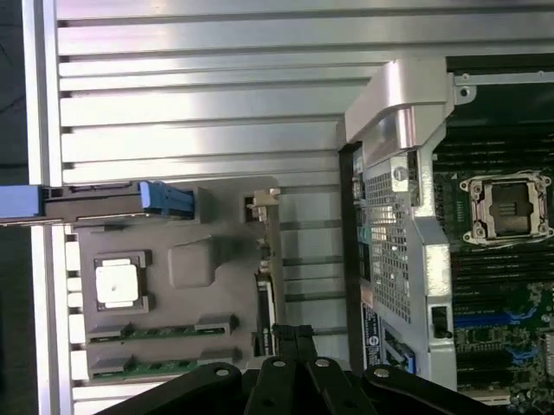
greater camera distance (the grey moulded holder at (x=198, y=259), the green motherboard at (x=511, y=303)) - The green motherboard
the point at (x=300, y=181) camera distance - 0.38 meters
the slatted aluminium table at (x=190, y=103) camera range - 0.38 meters
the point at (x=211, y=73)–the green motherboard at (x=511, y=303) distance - 0.42 meters
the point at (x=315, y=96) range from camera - 0.38 meters
